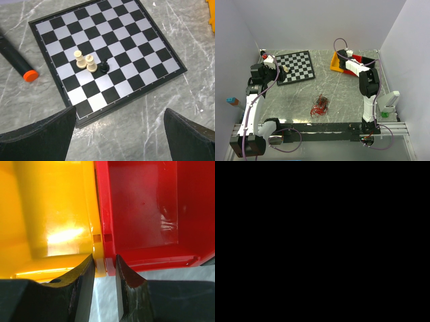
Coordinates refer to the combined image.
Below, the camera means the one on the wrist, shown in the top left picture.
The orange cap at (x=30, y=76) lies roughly 12.5in from the fingertips.
